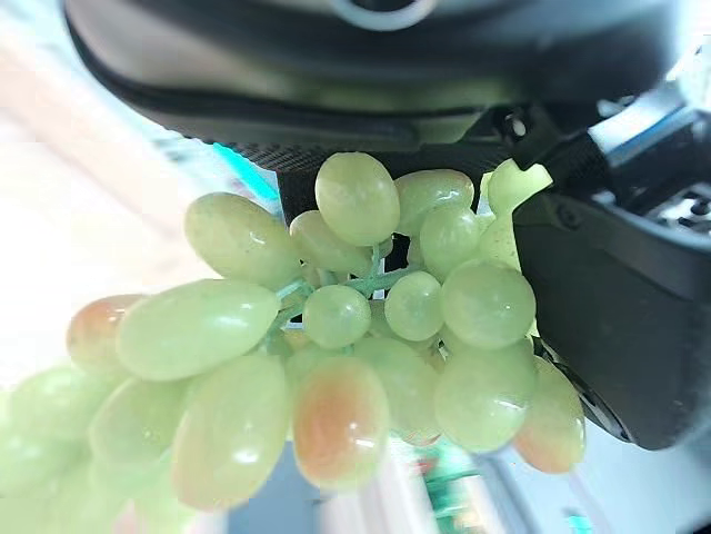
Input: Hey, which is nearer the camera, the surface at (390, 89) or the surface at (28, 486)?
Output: Going with the surface at (390, 89).
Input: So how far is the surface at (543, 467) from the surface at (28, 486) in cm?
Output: About 11.8 cm, straight-line.
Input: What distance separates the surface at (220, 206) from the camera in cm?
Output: About 7.6 cm.
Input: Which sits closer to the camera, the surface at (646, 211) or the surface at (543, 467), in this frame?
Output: Should be the surface at (646, 211).
